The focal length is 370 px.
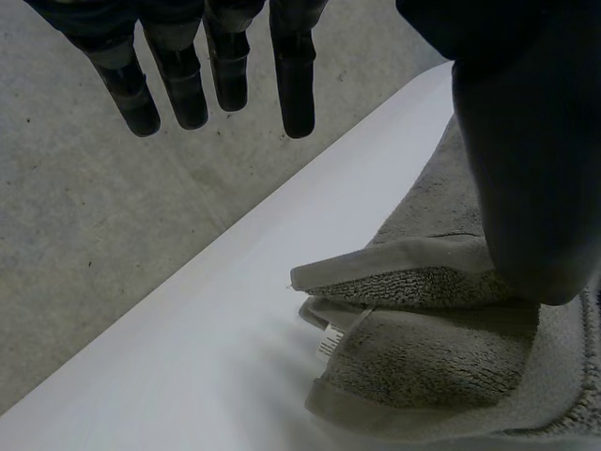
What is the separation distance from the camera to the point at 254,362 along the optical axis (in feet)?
1.144

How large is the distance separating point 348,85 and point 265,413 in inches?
28.30

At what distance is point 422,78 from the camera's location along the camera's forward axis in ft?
2.926

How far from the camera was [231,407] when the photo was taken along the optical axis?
1.037 ft

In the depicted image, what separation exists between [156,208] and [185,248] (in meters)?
0.087

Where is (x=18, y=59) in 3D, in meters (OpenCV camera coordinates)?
(-0.403, -0.241, 0.520)

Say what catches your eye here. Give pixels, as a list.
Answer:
- small white label (329,347)

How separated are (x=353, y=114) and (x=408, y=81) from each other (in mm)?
198

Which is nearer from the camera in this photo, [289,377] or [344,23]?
[289,377]

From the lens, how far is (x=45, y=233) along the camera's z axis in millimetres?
550

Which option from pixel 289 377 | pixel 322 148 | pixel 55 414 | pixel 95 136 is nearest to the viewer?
pixel 289 377

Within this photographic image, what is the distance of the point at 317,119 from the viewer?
0.787 metres

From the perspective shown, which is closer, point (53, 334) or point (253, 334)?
point (253, 334)

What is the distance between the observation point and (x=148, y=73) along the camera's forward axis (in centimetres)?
60.9

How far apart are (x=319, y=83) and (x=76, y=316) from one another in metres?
0.631

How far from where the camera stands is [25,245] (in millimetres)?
539

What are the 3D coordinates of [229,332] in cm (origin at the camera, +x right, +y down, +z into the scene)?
(-8.0, 11.6, 41.2)

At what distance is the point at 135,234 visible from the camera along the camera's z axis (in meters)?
0.616
